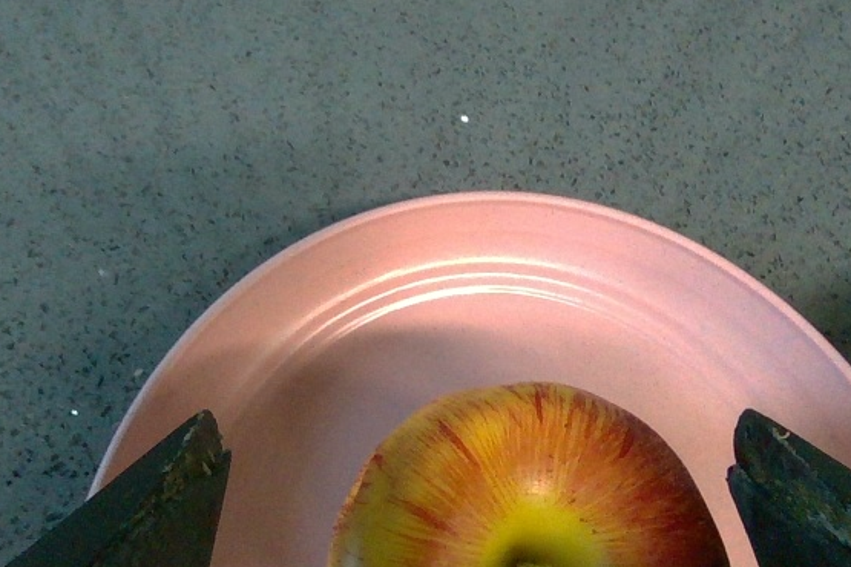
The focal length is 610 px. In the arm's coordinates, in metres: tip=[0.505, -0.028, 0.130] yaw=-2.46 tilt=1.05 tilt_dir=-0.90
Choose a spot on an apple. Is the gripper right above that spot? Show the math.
Apple: pixel (535, 526)
Going straight down, the gripper lands at: (461, 429)
Offset right in the image ≈ 0.012 m
Offset up in the image ≈ -0.015 m
Image right, in the arm's axes = (cos(yaw), sin(yaw)) = (cos(-2.46), sin(-2.46)) = (-0.777, -0.630)
Image up, in the arm's axes = (-sin(yaw), cos(yaw)) = (0.630, -0.777)
Move = offset right × image right + offset up × image up = 0.012 × (-0.777, -0.630) + (-0.015) × (0.630, -0.777) = (-0.019, 0.004) m
New position = tip + move = (0.505, -0.028) + (-0.019, 0.004) = (0.486, -0.024) m
Distance to move = √((-0.019)² + 0.004²) = 0.019 m
Lined up (within 0.02 m)? 0.019 < 0.02, so yes
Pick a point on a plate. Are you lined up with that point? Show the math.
Plate: pixel (427, 282)
Going straight down, the gripper lands at: (461, 429)
Offset right in the image ≈ -0.003 m
Offset up in the image ≈ 0.060 m
Image right, in the arm's axes = (cos(yaw), sin(yaw)) = (cos(-2.46), sin(-2.46)) = (-0.777, -0.630)
Image up, in the arm's axes = (-sin(yaw), cos(yaw)) = (0.630, -0.777)
Move = offset right × image right + offset up × image up = -0.003 × (-0.777, -0.630) + 0.060 × (0.630, -0.777) = (0.040, -0.045) m
New position = tip + move = (0.505, -0.028) + (0.040, -0.045) = (0.545, -0.073) m
Distance to move = √(0.040² + (-0.045)²) = 0.060 m
Lined up (within 0.02 m)? 0.060 ≥ 0.02, so no
